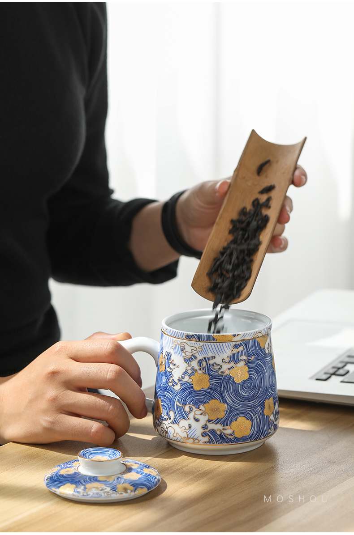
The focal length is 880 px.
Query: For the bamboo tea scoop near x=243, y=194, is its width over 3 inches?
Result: nope
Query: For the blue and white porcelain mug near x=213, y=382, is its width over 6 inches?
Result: nope
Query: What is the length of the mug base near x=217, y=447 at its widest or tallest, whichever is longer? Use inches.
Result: 2.6 inches
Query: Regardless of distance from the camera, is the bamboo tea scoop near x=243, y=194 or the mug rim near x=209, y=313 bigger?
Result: the bamboo tea scoop
